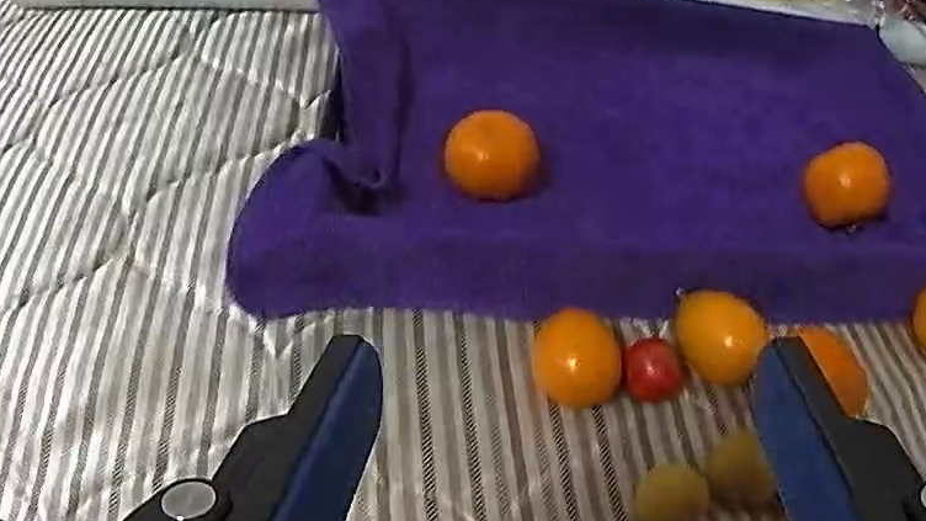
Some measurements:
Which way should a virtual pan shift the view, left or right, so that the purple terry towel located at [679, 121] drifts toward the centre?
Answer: right
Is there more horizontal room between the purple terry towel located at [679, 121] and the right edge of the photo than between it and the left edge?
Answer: no
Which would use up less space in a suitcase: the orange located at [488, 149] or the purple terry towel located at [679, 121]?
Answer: the orange
